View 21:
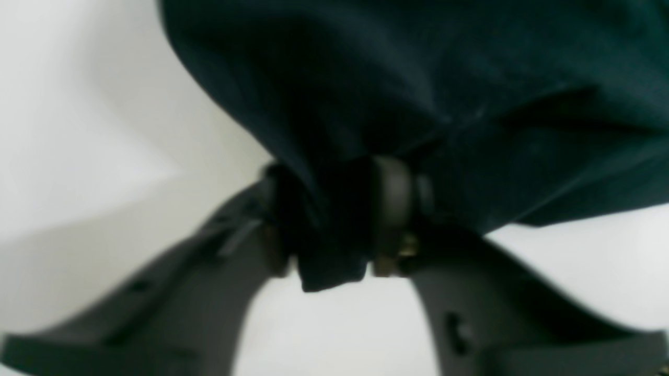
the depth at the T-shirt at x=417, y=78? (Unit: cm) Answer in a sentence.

The z-distance from the camera to the T-shirt at x=417, y=78 is 11.5 cm.

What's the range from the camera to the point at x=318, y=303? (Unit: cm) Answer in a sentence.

The camera is separated from the point at x=318, y=303 by 14.1 cm.

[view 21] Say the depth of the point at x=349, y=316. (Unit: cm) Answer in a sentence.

The point at x=349, y=316 sits 14.3 cm from the camera.

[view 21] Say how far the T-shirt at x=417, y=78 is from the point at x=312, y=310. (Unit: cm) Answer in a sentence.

Measured in 3D, the distance from the T-shirt at x=417, y=78 to the point at x=312, y=310 is 11.8 cm.

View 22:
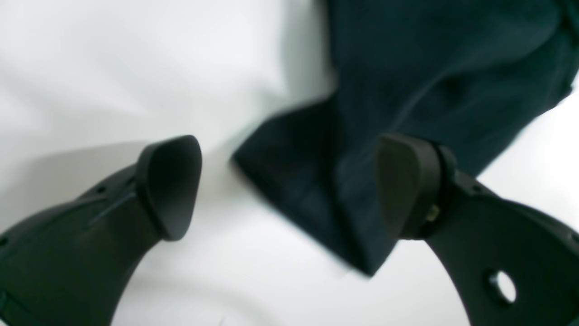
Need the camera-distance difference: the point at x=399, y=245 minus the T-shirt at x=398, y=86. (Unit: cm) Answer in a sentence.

Depth-wise, the point at x=399, y=245 exceeds the T-shirt at x=398, y=86 by 6.1 cm.

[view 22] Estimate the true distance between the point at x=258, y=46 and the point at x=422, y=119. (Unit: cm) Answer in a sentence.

The point at x=422, y=119 lies at a distance from the point at x=258, y=46 of about 10.3 cm.

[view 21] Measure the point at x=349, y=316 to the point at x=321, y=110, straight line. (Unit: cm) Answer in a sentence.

A string stretched from the point at x=349, y=316 to the point at x=321, y=110 would measure 10.0 cm.

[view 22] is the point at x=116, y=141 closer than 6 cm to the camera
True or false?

False.

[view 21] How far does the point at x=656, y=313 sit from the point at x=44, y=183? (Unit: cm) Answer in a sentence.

The actual distance between the point at x=44, y=183 and the point at x=656, y=313 is close to 31.3 cm.

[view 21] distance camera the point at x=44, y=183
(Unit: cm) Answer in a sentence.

The distance from the camera to the point at x=44, y=183 comes out to 12.4 cm.

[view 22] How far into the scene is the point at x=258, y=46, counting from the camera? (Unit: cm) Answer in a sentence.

The scene depth at the point at x=258, y=46 is 13.7 cm.

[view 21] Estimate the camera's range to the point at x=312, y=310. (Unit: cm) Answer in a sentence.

The camera is separated from the point at x=312, y=310 by 14.1 cm.

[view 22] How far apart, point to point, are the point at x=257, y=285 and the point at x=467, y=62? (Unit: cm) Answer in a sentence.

Measured in 3D, the distance from the point at x=257, y=285 to the point at x=467, y=62 is 18.3 cm.

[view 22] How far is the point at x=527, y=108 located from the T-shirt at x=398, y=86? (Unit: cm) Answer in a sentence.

A straight line from the point at x=527, y=108 to the T-shirt at x=398, y=86 would be 13.8 cm long.

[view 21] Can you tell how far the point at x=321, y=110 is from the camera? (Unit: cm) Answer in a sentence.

The estimated depth of the point at x=321, y=110 from the camera is 11.1 cm.

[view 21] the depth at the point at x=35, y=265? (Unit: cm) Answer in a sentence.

The camera is separated from the point at x=35, y=265 by 13.1 cm.

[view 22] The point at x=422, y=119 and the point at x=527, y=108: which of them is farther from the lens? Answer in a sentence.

Comparing the point at x=422, y=119 with the point at x=527, y=108, the object at greater depth is the point at x=527, y=108.

